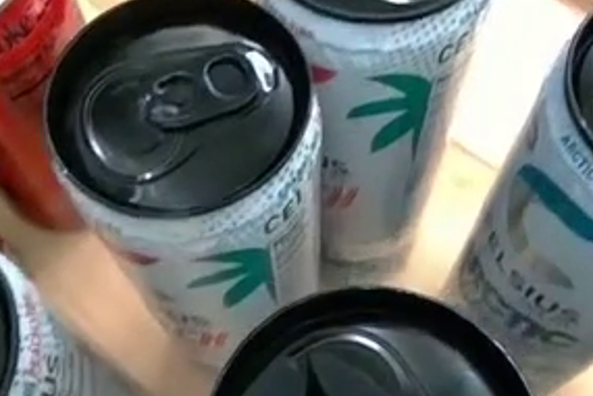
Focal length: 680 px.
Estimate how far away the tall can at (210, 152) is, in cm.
12.4
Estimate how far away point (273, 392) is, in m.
0.09
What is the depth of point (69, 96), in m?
0.13
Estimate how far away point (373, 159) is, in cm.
17.9
